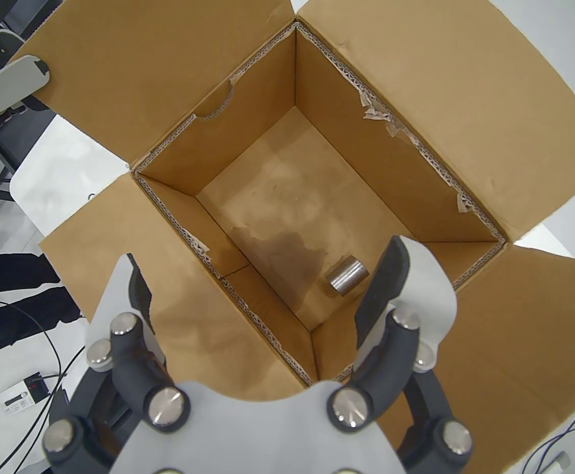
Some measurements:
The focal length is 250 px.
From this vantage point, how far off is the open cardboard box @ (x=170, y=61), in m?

0.196 m.

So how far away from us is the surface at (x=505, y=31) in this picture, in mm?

212 mm.

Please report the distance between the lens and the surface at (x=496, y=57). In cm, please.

21.6 cm.

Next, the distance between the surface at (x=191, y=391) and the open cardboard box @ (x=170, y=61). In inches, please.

9.7 in.

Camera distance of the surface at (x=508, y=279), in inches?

8.6 in.

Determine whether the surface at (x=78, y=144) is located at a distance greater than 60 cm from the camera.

No.

